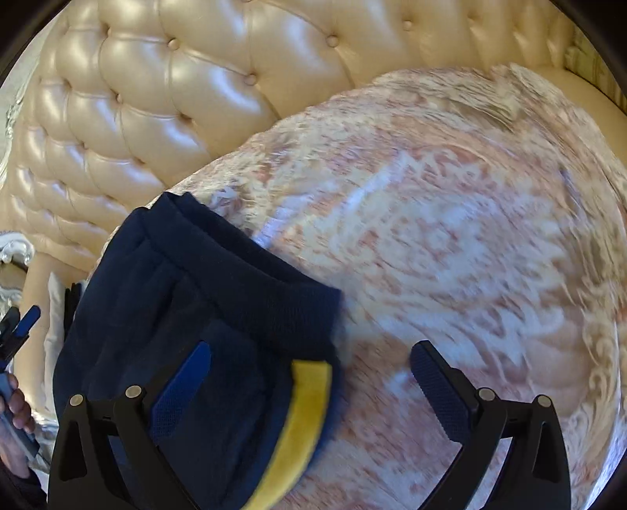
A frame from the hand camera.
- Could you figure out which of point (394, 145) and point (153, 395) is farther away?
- point (394, 145)
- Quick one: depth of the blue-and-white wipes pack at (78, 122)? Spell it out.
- blue-and-white wipes pack not found
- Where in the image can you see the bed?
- (450, 219)
